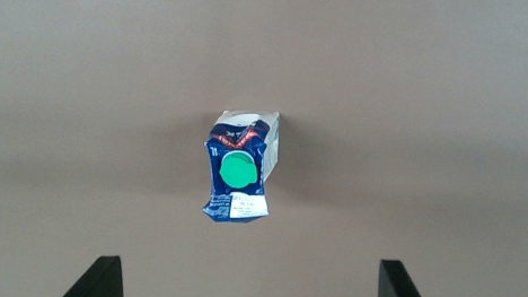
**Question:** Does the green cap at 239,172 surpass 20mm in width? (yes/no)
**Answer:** yes

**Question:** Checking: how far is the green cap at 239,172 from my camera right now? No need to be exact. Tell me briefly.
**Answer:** The green cap at 239,172 lies at roughly 0.41m from the camera.

